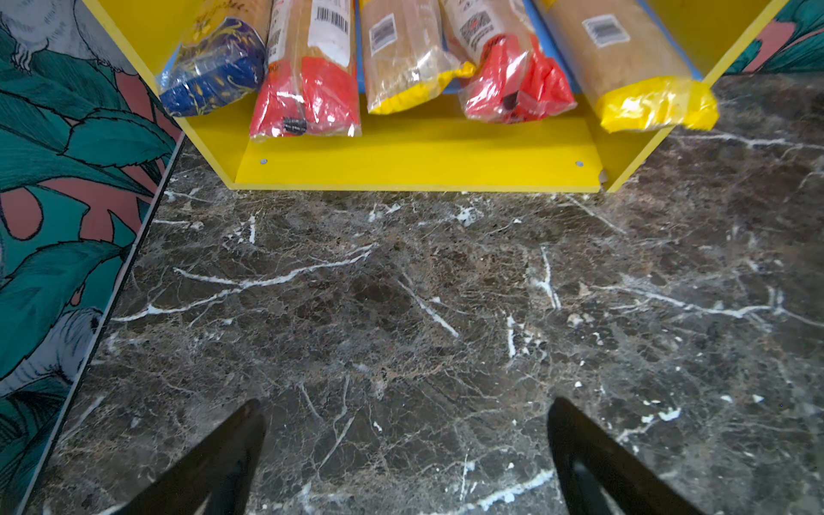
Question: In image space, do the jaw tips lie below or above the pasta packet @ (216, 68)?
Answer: below

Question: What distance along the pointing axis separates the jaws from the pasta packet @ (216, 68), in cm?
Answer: ~18.4 cm

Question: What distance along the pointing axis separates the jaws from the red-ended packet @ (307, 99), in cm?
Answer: ~17.4 cm

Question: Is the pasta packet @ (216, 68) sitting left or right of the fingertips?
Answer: left

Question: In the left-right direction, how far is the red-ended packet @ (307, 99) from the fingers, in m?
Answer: left by 0.071 m

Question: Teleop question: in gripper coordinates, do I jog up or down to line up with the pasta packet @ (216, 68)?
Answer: up

